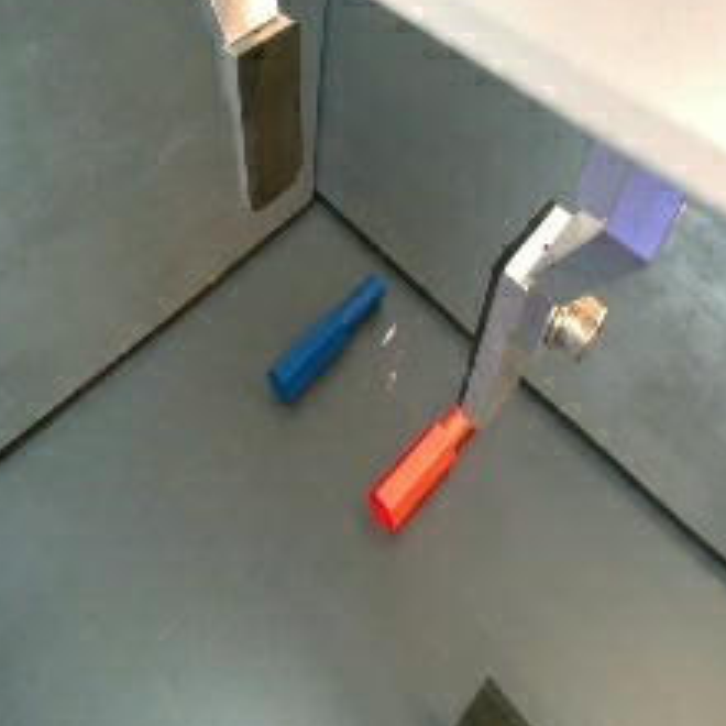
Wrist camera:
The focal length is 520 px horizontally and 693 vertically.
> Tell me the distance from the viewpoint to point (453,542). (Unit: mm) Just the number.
306
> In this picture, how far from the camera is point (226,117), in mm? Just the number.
387
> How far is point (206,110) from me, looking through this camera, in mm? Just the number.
378
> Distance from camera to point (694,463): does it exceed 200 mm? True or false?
true
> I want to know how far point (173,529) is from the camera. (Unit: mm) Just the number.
299
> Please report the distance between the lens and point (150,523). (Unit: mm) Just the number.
300
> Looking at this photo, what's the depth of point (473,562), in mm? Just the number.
300
